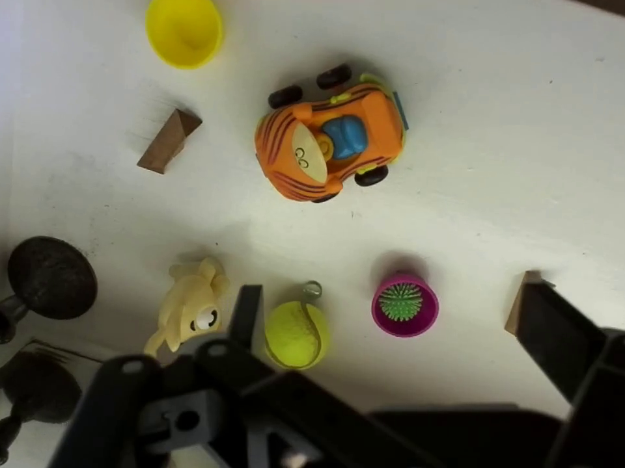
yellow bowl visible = Yep
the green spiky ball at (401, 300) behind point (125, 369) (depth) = 34.2cm
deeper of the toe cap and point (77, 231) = No toe cap in this image
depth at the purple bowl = 44.0cm
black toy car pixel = No black toy car visible
